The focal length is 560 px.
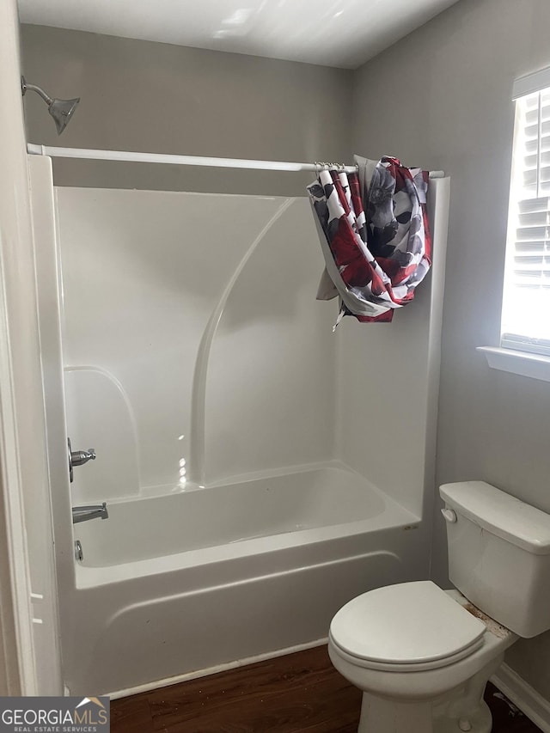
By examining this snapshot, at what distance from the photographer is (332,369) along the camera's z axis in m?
2.84

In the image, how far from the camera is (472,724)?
5.82 ft

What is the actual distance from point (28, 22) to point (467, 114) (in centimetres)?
176

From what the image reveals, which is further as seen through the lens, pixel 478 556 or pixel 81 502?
pixel 81 502

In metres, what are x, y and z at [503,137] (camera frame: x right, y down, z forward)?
(0.75, -0.76, 1.84)

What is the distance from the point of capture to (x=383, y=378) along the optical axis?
2.45m

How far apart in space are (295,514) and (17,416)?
2310mm

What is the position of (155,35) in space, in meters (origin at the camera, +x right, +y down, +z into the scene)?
(-0.51, -1.41, 2.37)

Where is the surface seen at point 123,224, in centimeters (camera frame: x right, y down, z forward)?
(-64, -60, 235)

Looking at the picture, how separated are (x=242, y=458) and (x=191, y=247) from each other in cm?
104

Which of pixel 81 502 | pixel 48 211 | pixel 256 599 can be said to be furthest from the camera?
pixel 81 502

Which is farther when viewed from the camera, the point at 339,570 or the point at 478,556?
the point at 339,570

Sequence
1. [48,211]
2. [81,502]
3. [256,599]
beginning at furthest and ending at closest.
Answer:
[81,502], [256,599], [48,211]

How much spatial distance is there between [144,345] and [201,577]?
1.04 metres

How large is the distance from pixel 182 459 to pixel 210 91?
1.71 m

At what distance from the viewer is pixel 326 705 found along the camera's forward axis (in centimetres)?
189

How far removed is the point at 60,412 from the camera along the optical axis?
1.80m

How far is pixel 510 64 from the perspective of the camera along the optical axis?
1787mm

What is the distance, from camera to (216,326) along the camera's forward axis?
102 inches

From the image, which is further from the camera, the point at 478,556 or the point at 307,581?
the point at 307,581

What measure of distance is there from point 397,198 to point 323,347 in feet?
3.17

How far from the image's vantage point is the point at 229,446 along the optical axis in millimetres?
2701

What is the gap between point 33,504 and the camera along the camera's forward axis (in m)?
0.77
